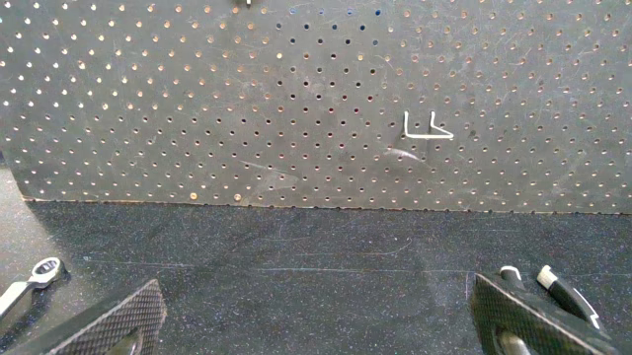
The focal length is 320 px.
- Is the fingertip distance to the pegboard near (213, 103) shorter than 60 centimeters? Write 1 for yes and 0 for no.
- 1
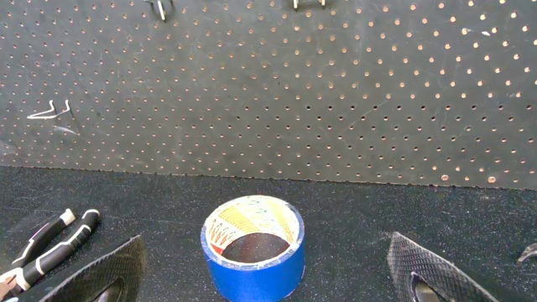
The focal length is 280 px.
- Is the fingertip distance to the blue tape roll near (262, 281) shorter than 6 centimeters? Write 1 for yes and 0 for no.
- 0
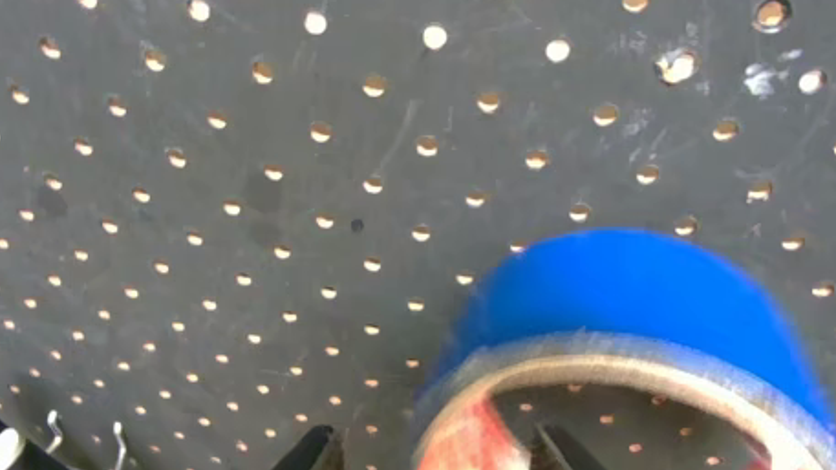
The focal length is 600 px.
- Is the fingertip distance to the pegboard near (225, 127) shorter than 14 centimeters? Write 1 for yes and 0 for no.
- 1
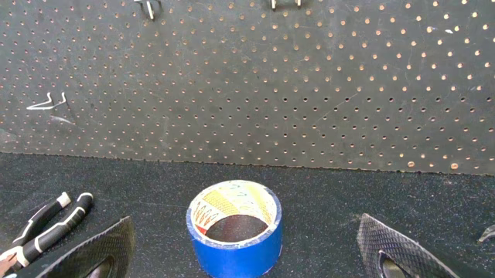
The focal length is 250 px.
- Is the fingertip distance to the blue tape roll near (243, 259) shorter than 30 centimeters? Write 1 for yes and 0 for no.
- 1
